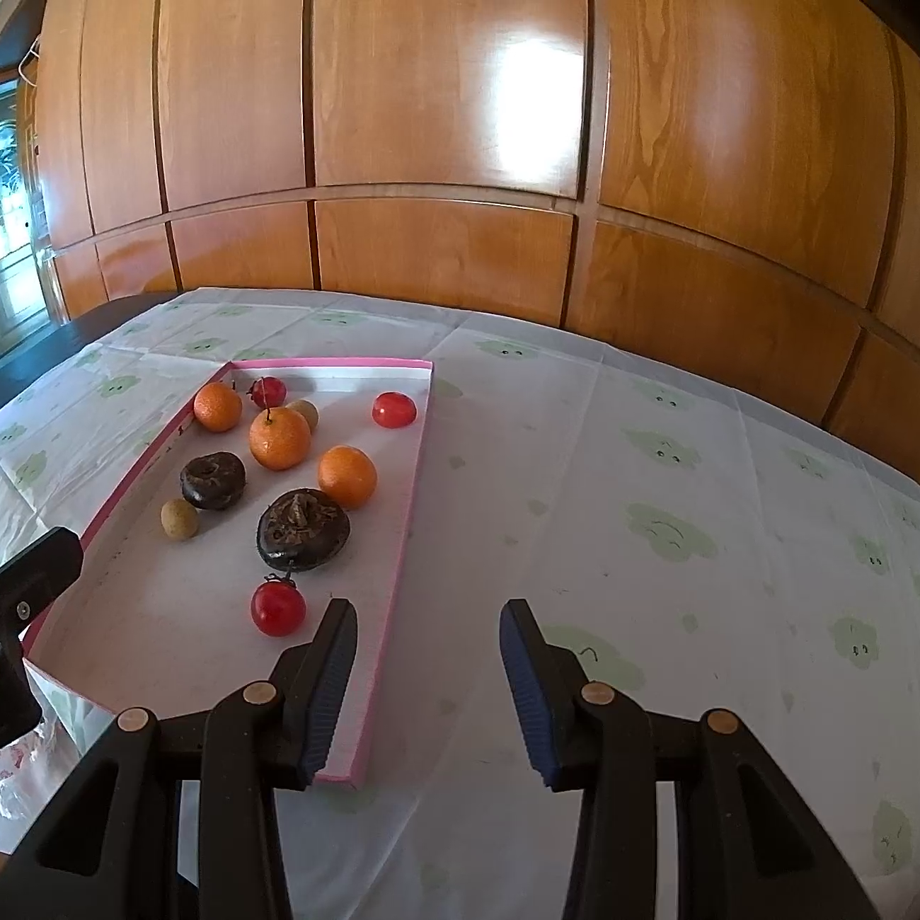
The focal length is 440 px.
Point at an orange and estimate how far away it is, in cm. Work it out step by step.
Pixel: (348, 474)
Edges: (322, 456), (371, 493)
Apparent span = √((371 − 322)² + (493 − 456)²) = 61 px
Real span ≈ 3.5 cm
Depth = focal length × real span / apparent span = 440 × 3.5 / 61 = 25.2 cm
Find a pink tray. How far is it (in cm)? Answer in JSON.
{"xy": [155, 627], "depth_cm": 18.8}
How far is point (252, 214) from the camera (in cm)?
54.9
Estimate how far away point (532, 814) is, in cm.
13.6
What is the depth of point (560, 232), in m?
0.42
